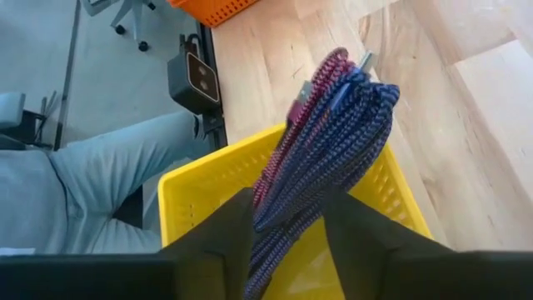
the move, not forward, that aims the claw at the yellow basket at (200,200)? Roughly is fine.
Left 6 cm / down 6 cm.
Along the gripper's pointing direction, how far is the fingertip plane from the yellow basket at (200,200)? Roughly is fine.
Around 9 cm.
